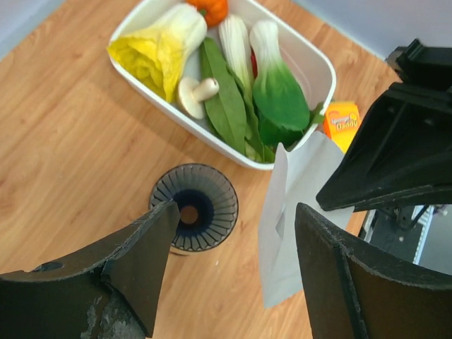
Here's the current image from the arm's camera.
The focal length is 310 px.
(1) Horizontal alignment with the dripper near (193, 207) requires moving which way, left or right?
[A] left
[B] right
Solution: A
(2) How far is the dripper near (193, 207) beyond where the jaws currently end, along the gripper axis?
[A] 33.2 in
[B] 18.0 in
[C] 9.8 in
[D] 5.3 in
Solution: D
